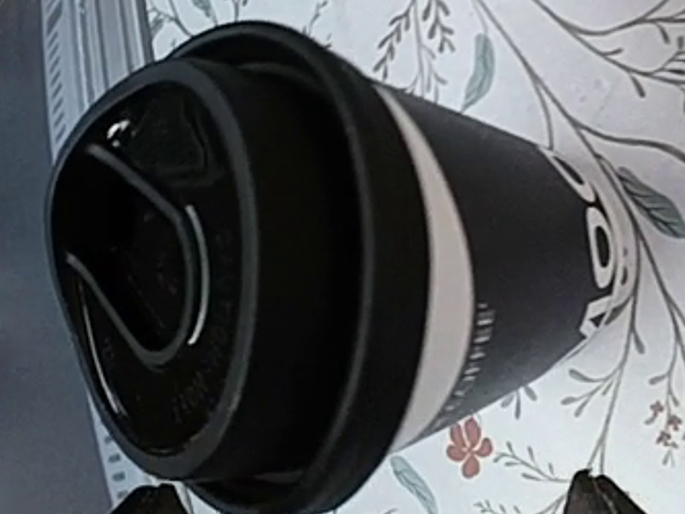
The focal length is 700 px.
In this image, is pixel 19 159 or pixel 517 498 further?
pixel 19 159

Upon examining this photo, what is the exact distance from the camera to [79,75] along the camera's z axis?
0.421 metres

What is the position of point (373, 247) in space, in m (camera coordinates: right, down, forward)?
(0.004, -0.001, 0.093)

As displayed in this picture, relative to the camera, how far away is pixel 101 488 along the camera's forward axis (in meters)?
0.396

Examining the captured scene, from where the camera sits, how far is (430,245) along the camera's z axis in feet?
0.330

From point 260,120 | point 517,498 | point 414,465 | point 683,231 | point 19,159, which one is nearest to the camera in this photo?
point 260,120

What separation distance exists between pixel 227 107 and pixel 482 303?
0.050 meters

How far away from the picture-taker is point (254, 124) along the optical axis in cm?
9.6

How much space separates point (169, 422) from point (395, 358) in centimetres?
4.2

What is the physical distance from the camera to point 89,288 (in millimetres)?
128

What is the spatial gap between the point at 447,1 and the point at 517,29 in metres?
0.030

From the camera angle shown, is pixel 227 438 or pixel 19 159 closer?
pixel 227 438

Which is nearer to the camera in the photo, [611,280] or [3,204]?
[611,280]

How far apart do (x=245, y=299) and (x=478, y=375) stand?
4.4 cm

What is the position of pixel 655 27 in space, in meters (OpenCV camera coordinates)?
(0.085, -0.060, 0.170)

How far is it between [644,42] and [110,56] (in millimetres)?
317

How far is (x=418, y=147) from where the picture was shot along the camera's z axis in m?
0.106

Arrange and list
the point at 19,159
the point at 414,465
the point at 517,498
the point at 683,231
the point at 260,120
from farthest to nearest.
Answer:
the point at 19,159 > the point at 414,465 > the point at 517,498 > the point at 683,231 > the point at 260,120

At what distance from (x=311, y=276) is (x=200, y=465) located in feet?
0.119

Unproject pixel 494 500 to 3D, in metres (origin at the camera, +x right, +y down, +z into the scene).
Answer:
(0.047, 0.077, 0.209)

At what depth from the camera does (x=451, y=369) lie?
107 mm

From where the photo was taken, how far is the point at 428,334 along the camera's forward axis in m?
0.101

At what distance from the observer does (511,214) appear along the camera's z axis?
12.2cm
